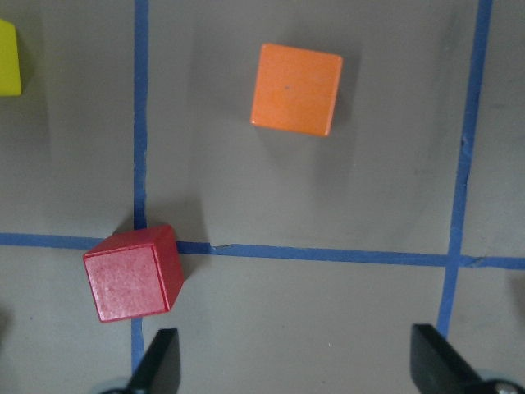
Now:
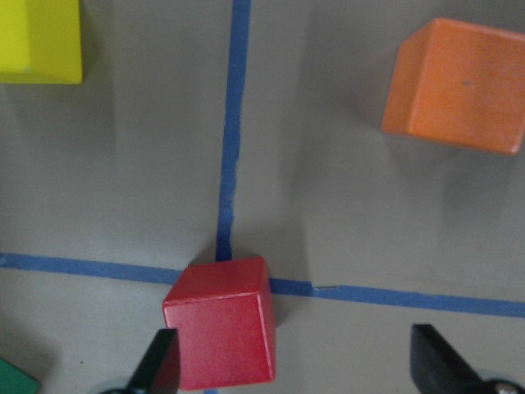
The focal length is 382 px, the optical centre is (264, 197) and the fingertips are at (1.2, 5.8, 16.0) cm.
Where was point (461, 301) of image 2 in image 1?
[325, 252]
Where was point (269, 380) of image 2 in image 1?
[167, 311]
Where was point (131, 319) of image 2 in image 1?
[69, 280]
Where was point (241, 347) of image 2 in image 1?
[143, 286]
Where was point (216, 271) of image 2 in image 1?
[131, 235]
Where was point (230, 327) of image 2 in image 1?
[133, 271]
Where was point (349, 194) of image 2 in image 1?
[233, 173]
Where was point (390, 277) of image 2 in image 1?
[269, 236]
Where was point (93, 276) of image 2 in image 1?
[37, 246]
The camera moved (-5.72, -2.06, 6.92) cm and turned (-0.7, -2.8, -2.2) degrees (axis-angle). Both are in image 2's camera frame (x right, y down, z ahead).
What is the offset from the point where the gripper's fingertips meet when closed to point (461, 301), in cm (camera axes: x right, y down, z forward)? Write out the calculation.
In image 1: (325, 252)
Lens distortion: small
Corrected for the turn = (325, 252) rotated by (0.7, 2.8, 2.2) degrees = (342, 250)
Disparity in x = 342 - 461 = -119 px
Pixels from centre = 342 - 264 = 78 px
Depth = (focal length · move right - pixels from centre · move ahead) / disparity = (382 · (-5.72) - 78 · 6.92) / (-119) = (-2185.04 - 539.76) / (-119) = -2724.8 / (-119) = 22.9 cm
Right of the camera = (x - centre x) · depth / focal length = (461 - 264) · 22.9 / 382 = 11.8 cm
Down from the camera = (y - centre y) · depth / focal length = (301 - 197) · 22.9 / 382 = 6.2 cm
From the fingertips = (right, down, depth) - fingertips = (11.8, 6.2, 22.9) - (1.2, 5.8, 16.0) = (10.6, 0.4, 6.9) cm
Between the fingers? no
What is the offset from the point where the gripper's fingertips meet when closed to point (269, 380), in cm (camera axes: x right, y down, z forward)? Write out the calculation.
In image 1: (167, 311)
Lens distortion: small
Corrected for the turn = (167, 311) rotated by (0.7, 2.8, 2.2) degrees = (183, 301)
Disparity in x = 183 - 269 = -86 px
Pixels from centre = 183 - 264 = -81 px
Depth = (focal length · move right - pixels from centre · move ahead) / disparity = (382 · (-5.72) - (-81) · 6.92) / (-86) = (-2185.04 - (-560.52)) / (-86) = -1624.52 / (-86) = 18.9 cm
Right of the camera = (x - centre x) · depth / focal length = (269 - 264) · 18.9 / 382 = 0.2 cm
Down from the camera = (y - centre y) · depth / focal length = (380 - 197) · 18.9 / 382 = 9.1 cm
From the fingertips = (right, down, depth) - fingertips = (0.2, 9.1, 18.9) - (1.2, 5.8, 16.0) = (-1.0, 3.3, 2.9) cm
Between the fingers? no
